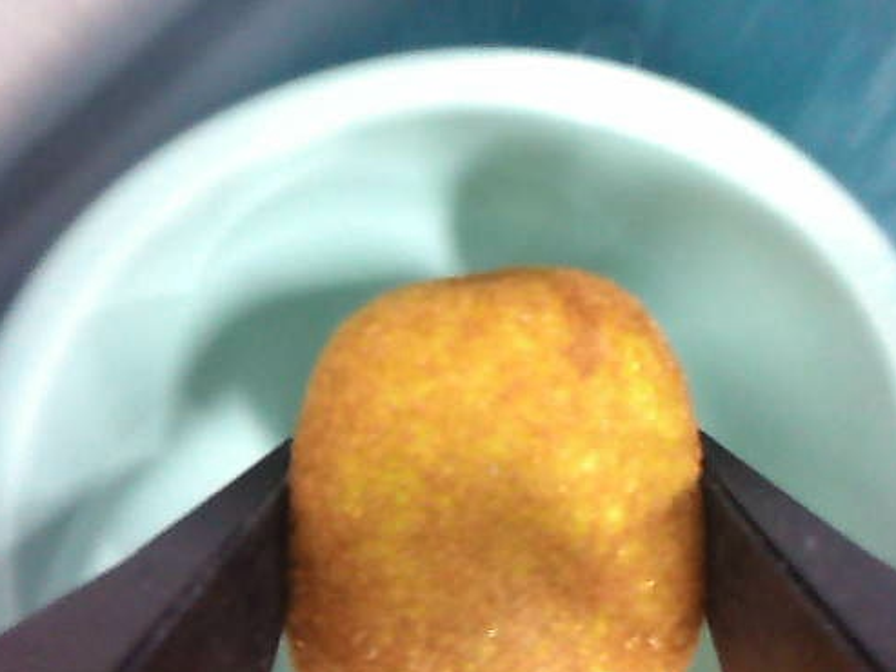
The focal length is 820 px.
Question: Where in the image can you see the small orange-brown fruit?
Answer: x=500, y=487

